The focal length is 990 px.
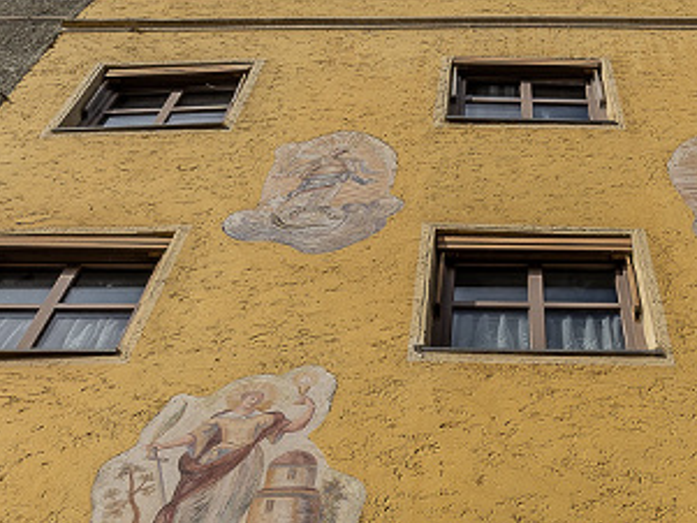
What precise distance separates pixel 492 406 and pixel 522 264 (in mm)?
1637

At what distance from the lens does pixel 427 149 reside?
7.73m

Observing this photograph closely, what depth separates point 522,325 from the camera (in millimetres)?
6111

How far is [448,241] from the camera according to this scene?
22.0ft

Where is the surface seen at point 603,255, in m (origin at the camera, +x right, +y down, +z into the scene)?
(1.71, -0.04, 6.51)

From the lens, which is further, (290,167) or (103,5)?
(103,5)

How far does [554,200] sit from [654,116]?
5.30 feet

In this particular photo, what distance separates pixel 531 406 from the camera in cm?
521

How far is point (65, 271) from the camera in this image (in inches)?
280

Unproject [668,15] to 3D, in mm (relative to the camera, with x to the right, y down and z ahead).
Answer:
(3249, -2535, 9836)

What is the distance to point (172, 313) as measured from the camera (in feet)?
20.5

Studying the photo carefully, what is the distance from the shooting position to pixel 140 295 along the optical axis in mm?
6850

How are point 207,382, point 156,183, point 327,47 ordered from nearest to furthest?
point 207,382, point 156,183, point 327,47

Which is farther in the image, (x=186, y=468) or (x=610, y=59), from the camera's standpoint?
(x=610, y=59)

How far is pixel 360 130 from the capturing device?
8067mm

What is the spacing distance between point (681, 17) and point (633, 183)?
3413 millimetres

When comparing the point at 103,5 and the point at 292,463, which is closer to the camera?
the point at 292,463

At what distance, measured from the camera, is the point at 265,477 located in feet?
16.2

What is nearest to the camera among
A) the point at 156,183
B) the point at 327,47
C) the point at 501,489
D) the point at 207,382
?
the point at 501,489

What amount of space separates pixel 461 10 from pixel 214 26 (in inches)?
97.8

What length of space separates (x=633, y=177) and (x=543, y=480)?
3.18m

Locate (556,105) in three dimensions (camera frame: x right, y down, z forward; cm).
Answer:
(186, -140, 875)

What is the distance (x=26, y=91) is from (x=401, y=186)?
376 cm
